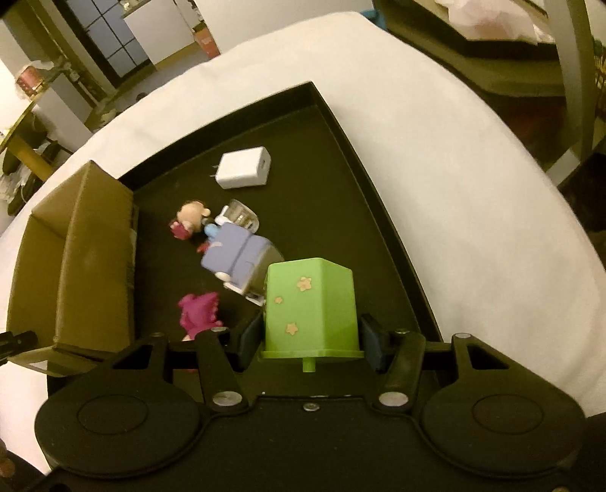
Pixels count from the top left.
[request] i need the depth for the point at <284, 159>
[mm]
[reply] About 261 mm
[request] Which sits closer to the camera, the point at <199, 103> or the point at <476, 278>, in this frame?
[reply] The point at <476, 278>
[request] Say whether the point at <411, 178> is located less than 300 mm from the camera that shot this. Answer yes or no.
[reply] Yes
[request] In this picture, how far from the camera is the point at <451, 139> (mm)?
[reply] About 225 mm
